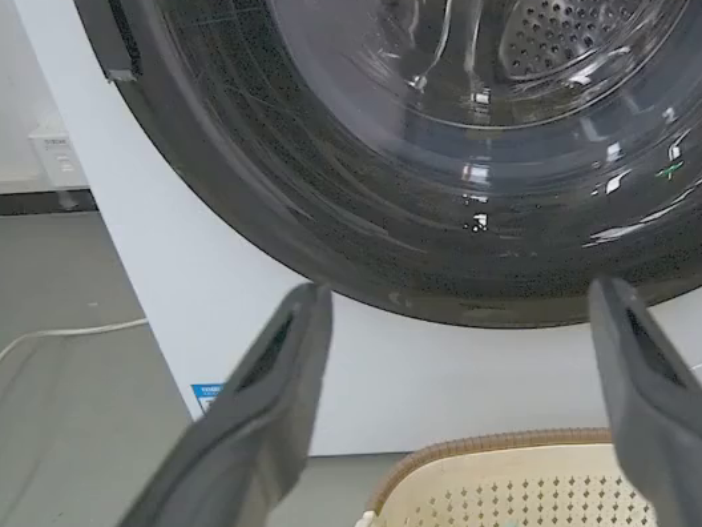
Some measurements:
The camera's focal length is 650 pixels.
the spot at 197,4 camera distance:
40.4 cm
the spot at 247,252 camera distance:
52.1 cm
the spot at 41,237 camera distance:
119.5 cm
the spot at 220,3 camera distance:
40.9 cm
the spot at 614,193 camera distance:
42.2 cm
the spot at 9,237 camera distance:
121.3 cm
